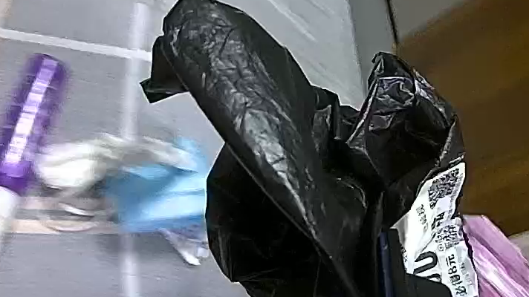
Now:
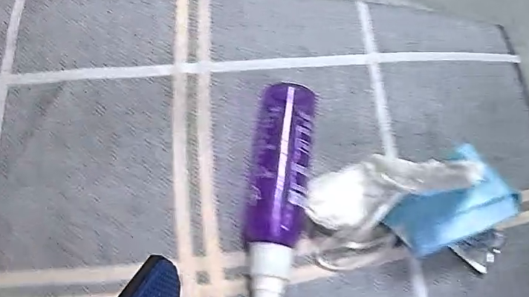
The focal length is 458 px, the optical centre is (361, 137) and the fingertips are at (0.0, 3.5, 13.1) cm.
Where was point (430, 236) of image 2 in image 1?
[135, 212]
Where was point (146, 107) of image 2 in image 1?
out of view
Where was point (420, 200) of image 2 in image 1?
[134, 179]
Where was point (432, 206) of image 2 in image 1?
[144, 185]
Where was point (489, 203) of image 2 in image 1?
[194, 193]
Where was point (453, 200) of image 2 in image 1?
[161, 183]
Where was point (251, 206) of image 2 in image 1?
out of view
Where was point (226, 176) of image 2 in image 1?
out of view
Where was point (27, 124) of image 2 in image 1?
out of view
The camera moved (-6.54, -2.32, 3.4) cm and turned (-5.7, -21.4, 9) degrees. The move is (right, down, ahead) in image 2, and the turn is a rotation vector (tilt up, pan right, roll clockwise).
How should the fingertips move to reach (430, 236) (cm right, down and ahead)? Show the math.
Same point in image 1: (135, 212)
Lens distortion: too large to triangulate
Estimated depth ≈ 24.2 cm
Right of the camera = (x − centre x) × depth / focal length = (430 − 361) × 24.2 / 458 = 3.6 cm
Down from the camera = (y − centre y) × depth / focal length = (236 − 137) × 24.2 / 458 = 5.2 cm
Offset = (right, down, depth) − fingertips = (3.6, 5.2, 24.2) − (0.0, 3.5, 13.1) = (3.6, 1.7, 11.1) cm
If I closed now, would that point be between the fingertips? no
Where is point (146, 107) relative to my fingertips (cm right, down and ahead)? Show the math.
Same point in image 1: out of view, so can't triangulate
Estimated depth ≈ 24.5 cm
Right of the camera ≈ -12.5 cm
Down from the camera ≈ -1.8 cm
Offset = (right, down, depth) − fingertips = (-12.5, -1.8, 24.5) − (0.0, 3.5, 13.1) = (-12.5, -5.3, 11.4) cm
If I closed now, would that point be between the fingertips? no
